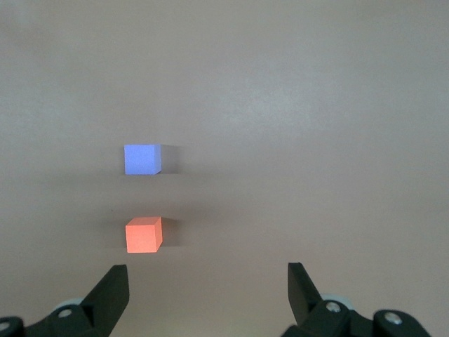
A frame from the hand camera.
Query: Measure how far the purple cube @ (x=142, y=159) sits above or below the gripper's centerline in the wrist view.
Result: 3.7cm up.
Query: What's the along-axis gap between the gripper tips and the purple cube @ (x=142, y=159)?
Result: Approximately 38.5cm.
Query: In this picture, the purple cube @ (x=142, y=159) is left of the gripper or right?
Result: Left.
